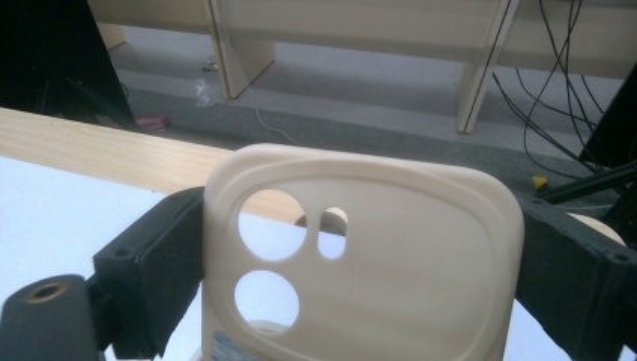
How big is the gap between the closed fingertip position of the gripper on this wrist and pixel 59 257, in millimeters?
247

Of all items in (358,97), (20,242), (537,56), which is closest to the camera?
(20,242)

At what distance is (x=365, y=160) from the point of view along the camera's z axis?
7.7cm

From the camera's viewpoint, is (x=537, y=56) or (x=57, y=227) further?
(x=537, y=56)

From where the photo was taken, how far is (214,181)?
0.279ft

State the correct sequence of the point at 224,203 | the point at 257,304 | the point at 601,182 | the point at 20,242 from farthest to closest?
the point at 601,182
the point at 20,242
the point at 257,304
the point at 224,203

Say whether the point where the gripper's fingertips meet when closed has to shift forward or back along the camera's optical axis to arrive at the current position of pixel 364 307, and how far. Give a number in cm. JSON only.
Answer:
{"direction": "back", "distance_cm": 2.7}

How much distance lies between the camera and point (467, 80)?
1.499 meters

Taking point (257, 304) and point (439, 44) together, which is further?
point (439, 44)

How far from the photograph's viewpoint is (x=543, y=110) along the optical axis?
167.7 cm

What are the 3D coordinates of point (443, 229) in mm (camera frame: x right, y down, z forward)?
(30, 12, 77)

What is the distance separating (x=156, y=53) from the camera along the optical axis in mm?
2250

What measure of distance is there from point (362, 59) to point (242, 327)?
2278mm

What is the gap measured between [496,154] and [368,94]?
73.6 cm

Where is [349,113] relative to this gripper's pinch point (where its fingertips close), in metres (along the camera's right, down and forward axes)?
(0.149, -0.350, 1.560)

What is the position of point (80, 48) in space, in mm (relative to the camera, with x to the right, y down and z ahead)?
(-853, -472, 1161)

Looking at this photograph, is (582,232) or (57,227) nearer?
(582,232)

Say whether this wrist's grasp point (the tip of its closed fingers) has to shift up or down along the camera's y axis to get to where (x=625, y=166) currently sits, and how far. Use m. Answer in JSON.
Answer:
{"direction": "up", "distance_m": 0.049}

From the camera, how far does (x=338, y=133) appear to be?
154.4 centimetres

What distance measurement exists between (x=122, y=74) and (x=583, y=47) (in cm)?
232.0

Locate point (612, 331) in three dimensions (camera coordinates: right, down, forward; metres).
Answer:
(0.057, 0.030, 0.064)

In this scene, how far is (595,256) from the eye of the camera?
6.3cm

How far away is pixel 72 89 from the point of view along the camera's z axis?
4.141 ft

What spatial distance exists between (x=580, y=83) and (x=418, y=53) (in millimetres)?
842

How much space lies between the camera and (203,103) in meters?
1.733

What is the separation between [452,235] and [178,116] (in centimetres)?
176.7

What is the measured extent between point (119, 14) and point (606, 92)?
7.610 feet
